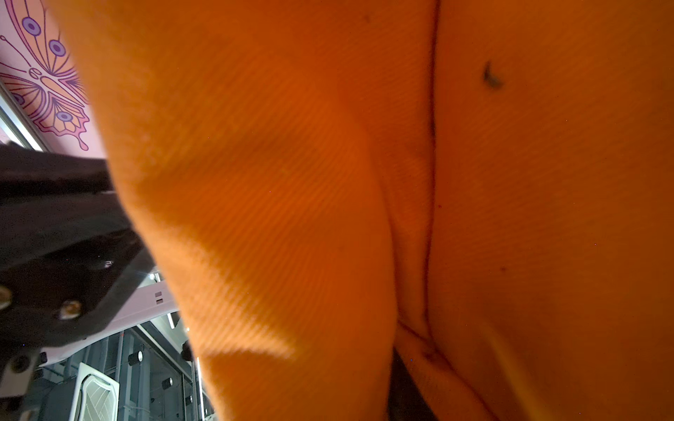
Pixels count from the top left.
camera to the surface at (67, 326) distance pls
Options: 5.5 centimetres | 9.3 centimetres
9.3 centimetres
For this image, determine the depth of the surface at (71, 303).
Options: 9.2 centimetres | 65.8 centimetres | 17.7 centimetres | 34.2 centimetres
9.2 centimetres
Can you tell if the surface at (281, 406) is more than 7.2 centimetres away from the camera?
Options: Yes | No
No
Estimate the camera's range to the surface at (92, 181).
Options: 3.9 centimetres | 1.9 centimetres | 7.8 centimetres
7.8 centimetres
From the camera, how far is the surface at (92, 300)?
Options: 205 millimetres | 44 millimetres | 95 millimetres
95 millimetres
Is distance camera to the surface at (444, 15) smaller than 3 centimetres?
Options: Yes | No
No
